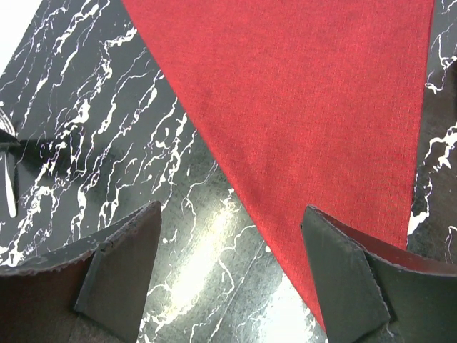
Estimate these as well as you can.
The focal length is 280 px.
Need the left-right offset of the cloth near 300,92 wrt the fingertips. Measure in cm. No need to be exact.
9 right
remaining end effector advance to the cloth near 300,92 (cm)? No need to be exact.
21
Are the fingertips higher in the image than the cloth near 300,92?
no
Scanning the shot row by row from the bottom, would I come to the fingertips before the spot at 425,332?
no
